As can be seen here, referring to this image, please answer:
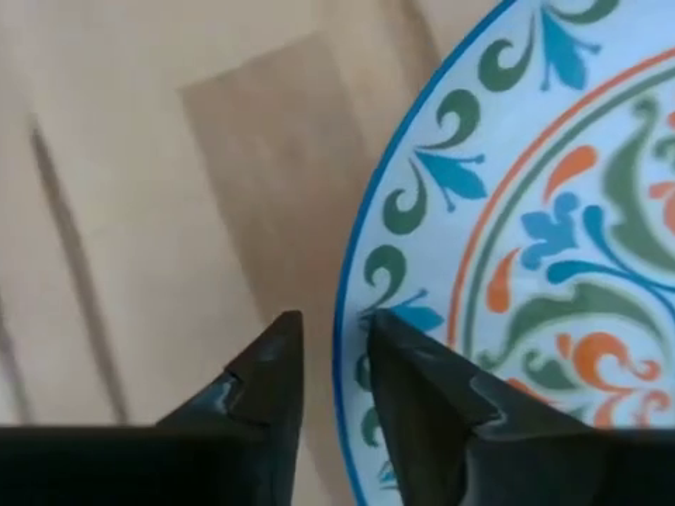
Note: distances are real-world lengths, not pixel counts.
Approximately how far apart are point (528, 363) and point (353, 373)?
0.134ft

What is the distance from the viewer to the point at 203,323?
12.8 cm

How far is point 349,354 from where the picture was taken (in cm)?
11.0

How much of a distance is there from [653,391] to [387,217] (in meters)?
0.074

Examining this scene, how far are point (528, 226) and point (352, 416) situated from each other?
0.061m

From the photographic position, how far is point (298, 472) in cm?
13.0

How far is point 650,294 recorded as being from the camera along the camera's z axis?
0.111 metres

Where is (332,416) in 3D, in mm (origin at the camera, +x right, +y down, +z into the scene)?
(-2, 46, 129)

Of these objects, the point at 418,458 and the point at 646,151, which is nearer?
the point at 418,458

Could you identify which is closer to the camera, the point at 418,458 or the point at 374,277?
the point at 418,458

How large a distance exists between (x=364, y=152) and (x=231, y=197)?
0.127 ft

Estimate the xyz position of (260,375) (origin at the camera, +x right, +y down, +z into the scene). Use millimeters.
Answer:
(-12, 19, 68)

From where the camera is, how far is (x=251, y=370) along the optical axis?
0.069 m

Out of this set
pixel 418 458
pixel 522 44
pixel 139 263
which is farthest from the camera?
pixel 139 263

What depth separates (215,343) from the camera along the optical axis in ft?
0.422

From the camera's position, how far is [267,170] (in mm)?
125

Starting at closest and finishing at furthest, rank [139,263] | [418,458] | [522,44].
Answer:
1. [418,458]
2. [522,44]
3. [139,263]

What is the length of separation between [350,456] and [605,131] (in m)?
0.096

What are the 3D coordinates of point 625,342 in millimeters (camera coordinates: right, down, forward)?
(66, 21, 112)

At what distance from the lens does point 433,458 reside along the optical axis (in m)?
0.074

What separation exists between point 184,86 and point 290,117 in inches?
1.24

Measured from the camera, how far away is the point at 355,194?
0.408 feet
